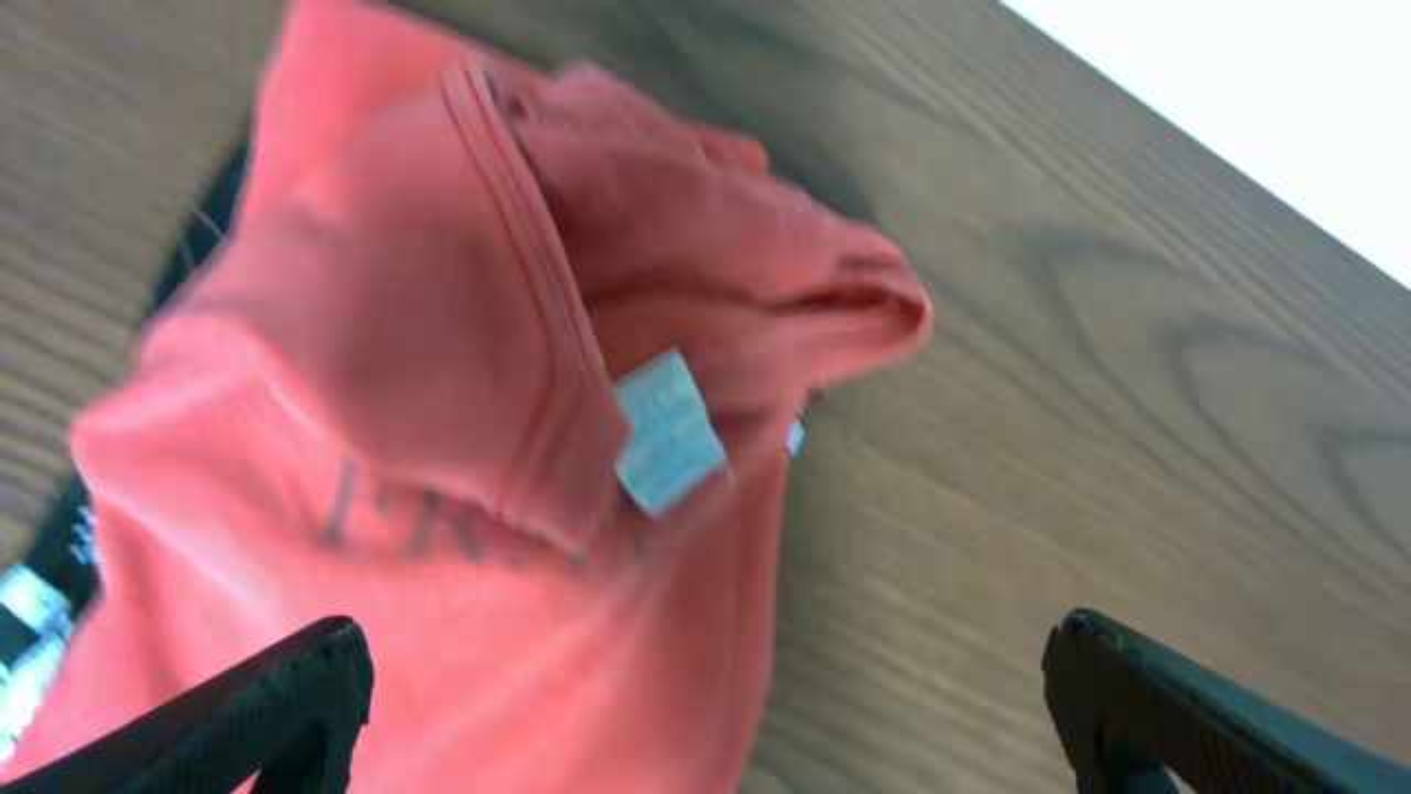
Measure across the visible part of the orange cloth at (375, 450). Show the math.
Physical span ≈ 19.0 cm
Opposite edges: (139, 352), (772, 617)
Span in the image = √((772 − 139)² + (617 − 352)²) = 686 px
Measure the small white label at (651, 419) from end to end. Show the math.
Physical span ≈ 3.8 cm
Opposite edges: (630, 376), (688, 492)
Span in the image = √((688 − 630)² + (492 − 376)²) = 130 px
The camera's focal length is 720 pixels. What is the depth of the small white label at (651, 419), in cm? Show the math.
Depth = focal length × physical span / span in the image = 720 × 3.8 / 130 = 21.0 cm
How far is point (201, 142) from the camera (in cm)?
23.1
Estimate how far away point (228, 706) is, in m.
0.068
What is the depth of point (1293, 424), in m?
0.362
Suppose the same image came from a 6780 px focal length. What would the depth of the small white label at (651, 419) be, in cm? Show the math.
Depth = focal length × physical span / span in the image = 6780 × 3.8 / 130 = 198.2 cm
